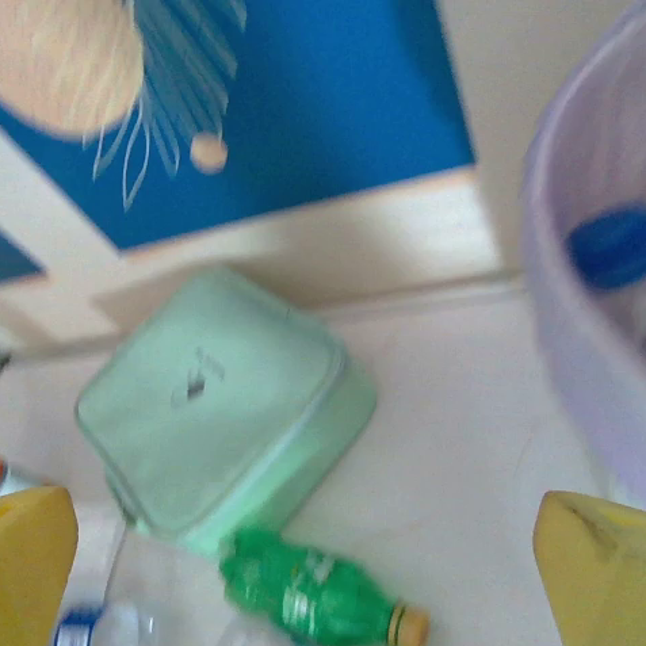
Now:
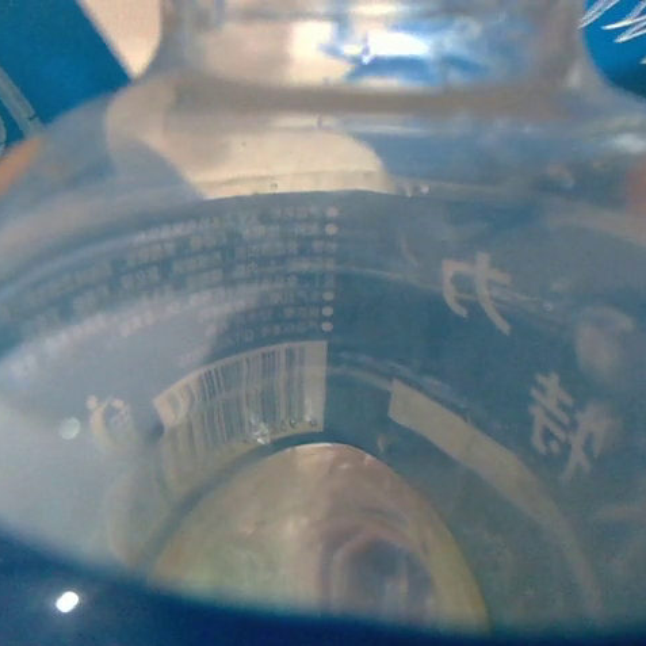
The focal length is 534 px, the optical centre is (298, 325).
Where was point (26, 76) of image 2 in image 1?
out of view
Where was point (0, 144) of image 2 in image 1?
out of view
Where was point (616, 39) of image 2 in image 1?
out of view
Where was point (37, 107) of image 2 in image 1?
out of view
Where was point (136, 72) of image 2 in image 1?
out of view
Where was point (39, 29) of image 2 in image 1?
out of view
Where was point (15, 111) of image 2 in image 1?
out of view
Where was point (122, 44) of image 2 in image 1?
out of view
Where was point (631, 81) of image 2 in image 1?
out of view
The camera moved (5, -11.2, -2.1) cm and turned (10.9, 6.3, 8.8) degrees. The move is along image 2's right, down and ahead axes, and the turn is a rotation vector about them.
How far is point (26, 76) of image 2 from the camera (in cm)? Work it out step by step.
In image 1: out of view, so can't triangulate
Estimated depth ~ 31.5 cm
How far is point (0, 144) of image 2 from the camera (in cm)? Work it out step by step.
In image 1: out of view, so can't triangulate
Estimated depth ~ 34.3 cm
